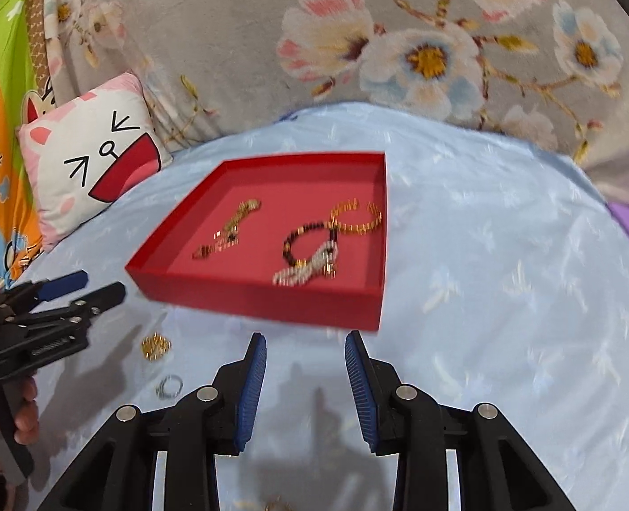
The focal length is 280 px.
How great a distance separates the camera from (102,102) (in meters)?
0.419

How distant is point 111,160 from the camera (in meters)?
0.445

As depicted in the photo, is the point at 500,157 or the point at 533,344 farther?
the point at 500,157

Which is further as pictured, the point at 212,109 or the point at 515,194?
the point at 212,109

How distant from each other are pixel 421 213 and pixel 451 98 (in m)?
0.266

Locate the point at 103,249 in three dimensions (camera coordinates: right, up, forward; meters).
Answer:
(-0.343, 0.016, 0.356)

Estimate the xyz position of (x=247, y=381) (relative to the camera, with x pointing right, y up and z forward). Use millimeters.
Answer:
(-23, -42, 85)

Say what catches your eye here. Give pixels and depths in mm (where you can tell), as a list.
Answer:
- red tray [258, 298]: 203 mm
- black bead bracelet [304, 236]
- cat-face cushion [94, 151]: 414 mm
- gold watch [241, 211]: 350 mm
- gold bangle [355, 216]
- pearl bracelet [304, 269]

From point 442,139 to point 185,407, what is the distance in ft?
1.508

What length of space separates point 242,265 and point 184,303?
0.239 ft

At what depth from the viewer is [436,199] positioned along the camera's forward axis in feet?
1.065

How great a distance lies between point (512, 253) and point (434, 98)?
0.313m

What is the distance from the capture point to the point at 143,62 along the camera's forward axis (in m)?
0.444

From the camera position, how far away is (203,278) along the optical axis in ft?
0.662

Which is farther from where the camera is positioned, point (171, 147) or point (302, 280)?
point (171, 147)

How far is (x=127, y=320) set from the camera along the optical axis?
0.239 metres

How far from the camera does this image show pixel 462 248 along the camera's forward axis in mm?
262

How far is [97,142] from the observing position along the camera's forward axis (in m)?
0.415
